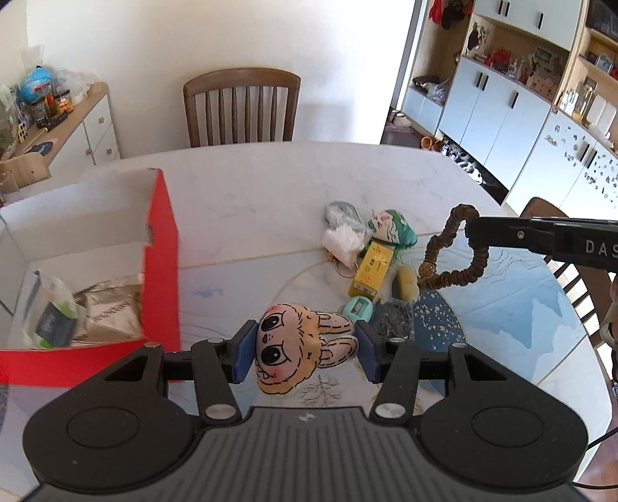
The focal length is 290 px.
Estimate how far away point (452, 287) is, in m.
0.370
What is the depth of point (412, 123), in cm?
270.4
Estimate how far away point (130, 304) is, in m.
0.264
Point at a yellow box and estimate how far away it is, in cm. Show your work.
Location: (367, 281)
Opposite edges: (359, 267), (384, 278)
Size in the image = √((384 - 359)² + (278 - 267)²) = 27 px
Actual size ≈ 3.2 cm
Depth = focal length × actual size / size in the image = 290 × 3.2 / 27 = 34.4 cm
